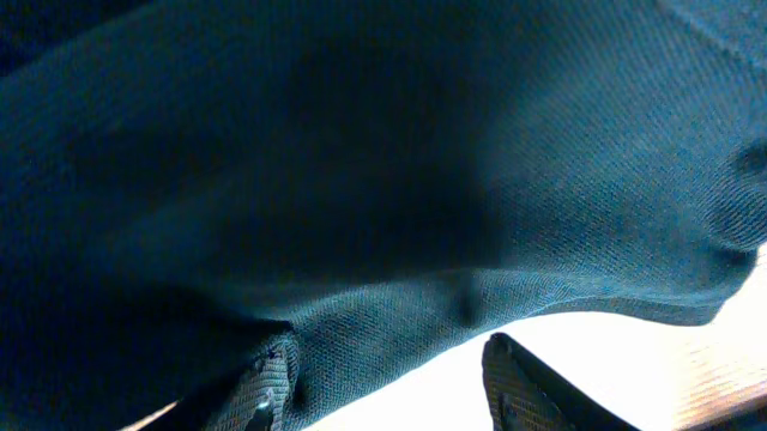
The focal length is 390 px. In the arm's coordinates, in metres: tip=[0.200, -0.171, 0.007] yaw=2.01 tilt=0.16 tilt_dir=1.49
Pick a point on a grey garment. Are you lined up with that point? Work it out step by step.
Grey garment: pixel (379, 175)
Going straight down, the gripper lands at: (374, 303)
Offset right in the picture ≈ 0.002 m
Offset up in the picture ≈ 0.037 m
Picture right, in the arm's axes = (cos(yaw), sin(yaw)) = (cos(2.01), sin(2.01)) = (-0.425, 0.905)
Picture up, in the arm's axes = (-sin(yaw), cos(yaw)) = (-0.905, -0.425)
Move = offset right · picture right + offset up · picture up = 0.002 · (-0.425, 0.905) + 0.037 · (-0.905, -0.425) = (-0.034, -0.014) m
Target = tip + move = (0.200, -0.171) + (-0.034, -0.014) = (0.166, -0.185) m
Length of the move = √((-0.034)² + (-0.014)²) = 0.037 m
Lined up (within 0.02 m)? 0.037 ≥ 0.02, so no
